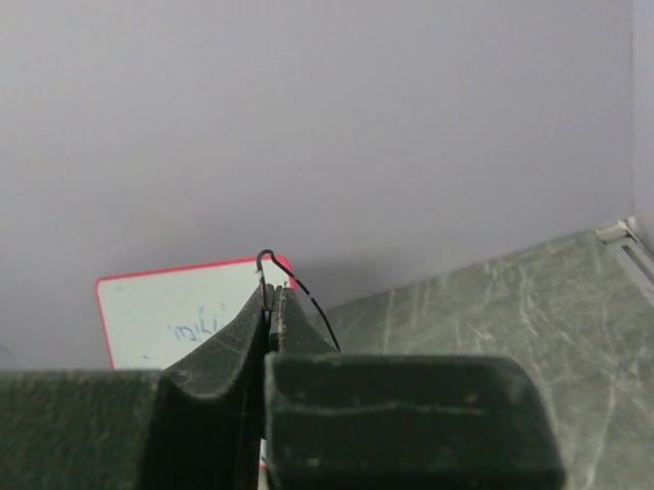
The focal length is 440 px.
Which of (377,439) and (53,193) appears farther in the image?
(53,193)

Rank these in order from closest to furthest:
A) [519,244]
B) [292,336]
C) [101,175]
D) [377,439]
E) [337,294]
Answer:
[377,439] < [292,336] < [101,175] < [519,244] < [337,294]

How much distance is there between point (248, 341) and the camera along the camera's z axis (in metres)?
0.09

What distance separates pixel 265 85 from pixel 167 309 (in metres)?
0.36

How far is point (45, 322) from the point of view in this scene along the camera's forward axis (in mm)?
845

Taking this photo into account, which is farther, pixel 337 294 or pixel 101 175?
pixel 337 294

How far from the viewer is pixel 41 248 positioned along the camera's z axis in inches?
28.60

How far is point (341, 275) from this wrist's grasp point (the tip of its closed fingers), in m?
0.64

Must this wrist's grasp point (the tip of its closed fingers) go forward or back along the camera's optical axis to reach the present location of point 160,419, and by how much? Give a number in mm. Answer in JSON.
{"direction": "back", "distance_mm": 115}

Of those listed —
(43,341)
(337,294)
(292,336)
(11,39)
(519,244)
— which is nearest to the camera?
(292,336)

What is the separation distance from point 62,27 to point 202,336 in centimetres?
44.0

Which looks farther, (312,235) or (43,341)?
(43,341)

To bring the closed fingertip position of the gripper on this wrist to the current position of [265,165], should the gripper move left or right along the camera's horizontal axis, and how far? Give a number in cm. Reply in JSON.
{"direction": "left", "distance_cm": 7.4}

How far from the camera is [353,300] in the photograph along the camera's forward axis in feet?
2.69

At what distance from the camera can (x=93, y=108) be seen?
1.891ft

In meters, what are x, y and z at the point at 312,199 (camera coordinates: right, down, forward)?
(-0.024, -0.070, 0.681)

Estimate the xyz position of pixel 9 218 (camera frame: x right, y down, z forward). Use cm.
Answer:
(-52.1, -4.3, 68.5)

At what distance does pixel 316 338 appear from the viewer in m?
0.10

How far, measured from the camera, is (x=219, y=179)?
65.3 cm

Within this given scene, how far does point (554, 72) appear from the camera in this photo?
1.868 ft

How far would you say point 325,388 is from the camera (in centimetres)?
3.3

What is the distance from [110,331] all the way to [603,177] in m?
0.82

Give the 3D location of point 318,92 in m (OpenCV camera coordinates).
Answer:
(-0.012, -0.199, 0.576)

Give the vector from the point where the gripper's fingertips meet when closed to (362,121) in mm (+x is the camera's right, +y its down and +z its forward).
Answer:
(63, -184, 455)

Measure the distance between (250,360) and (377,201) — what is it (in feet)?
2.02

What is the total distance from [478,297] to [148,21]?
0.61 meters

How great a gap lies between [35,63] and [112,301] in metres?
0.38
